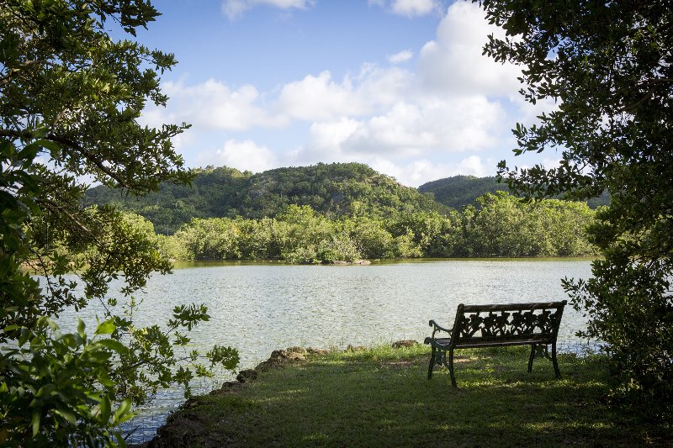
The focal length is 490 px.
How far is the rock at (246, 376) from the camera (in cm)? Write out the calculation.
Edge pixels: (235, 378), (257, 372)
Real span ≈ 38.7 cm
Apparent span = √((257 − 235)² + (378 − 372)²) = 23 px
Distance from the camera = focal length × real span / apparent span = 490 × 38.7 / 23 = 824.5 cm
